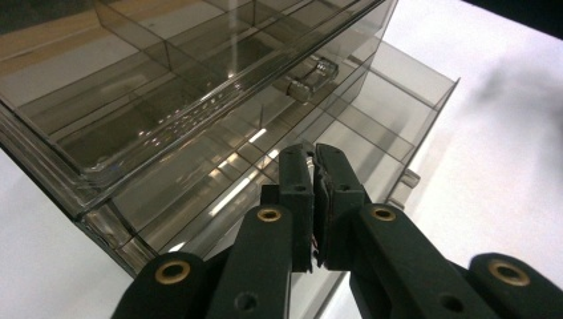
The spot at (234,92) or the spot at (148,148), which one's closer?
The spot at (148,148)
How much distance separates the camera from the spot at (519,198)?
Around 23.4 centimeters
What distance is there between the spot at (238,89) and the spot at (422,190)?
Around 17.8 centimeters
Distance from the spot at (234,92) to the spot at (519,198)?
Around 25.2 centimeters
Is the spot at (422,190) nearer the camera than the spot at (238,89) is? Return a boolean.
False
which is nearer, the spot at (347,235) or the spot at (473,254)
The spot at (347,235)
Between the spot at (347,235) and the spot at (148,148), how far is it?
Around 6.6 centimeters
